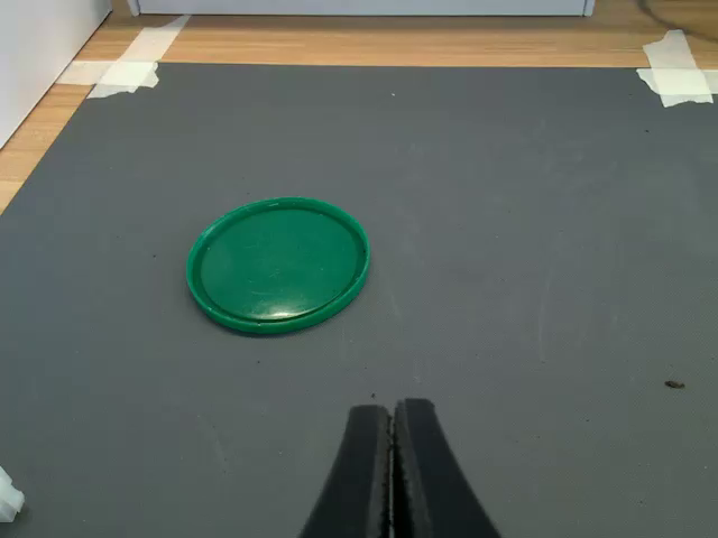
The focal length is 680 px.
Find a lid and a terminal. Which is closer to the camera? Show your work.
Lid: at (278, 266), depth ≈ 32.7 cm
Terminal: at (7, 495), depth ≈ 24.2 cm
Depths: 24.2 < 32.7
Closer: terminal
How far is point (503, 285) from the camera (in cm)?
31.7
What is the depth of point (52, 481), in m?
0.256
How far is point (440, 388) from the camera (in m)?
0.277
